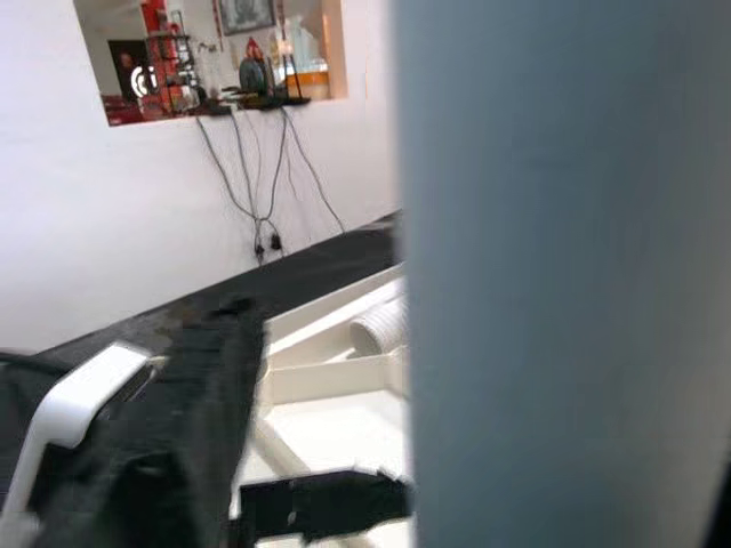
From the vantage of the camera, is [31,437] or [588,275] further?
[31,437]

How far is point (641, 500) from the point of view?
6.3cm

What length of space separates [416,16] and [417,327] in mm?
39

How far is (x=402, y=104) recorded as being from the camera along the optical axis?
58 millimetres

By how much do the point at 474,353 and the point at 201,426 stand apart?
0.040 m

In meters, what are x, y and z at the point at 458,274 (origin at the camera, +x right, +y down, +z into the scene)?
(0.011, 0.001, 0.057)

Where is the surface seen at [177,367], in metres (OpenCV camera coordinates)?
(-0.033, 0.017, 0.079)

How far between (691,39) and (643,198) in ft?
0.049

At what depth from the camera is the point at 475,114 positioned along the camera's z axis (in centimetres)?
5.0

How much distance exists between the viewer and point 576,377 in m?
0.051

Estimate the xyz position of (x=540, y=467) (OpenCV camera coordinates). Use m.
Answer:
(0.023, 0.026, 0.062)

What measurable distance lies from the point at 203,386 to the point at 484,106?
5.6 cm

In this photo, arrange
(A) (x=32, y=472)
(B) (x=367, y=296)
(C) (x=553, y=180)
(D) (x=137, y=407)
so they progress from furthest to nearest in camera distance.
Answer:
(B) (x=367, y=296), (A) (x=32, y=472), (D) (x=137, y=407), (C) (x=553, y=180)

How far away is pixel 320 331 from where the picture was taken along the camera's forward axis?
38.7 cm

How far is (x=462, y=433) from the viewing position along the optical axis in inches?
2.40

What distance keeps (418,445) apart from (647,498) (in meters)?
0.031

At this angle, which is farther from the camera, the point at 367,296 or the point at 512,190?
the point at 367,296

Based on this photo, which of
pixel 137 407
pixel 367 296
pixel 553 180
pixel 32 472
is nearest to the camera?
pixel 553 180

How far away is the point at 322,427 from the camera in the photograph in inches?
13.54

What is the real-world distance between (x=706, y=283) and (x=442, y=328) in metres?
0.030

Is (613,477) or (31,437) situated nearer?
(613,477)

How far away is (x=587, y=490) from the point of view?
63 mm

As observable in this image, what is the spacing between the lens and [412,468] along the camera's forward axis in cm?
7.5
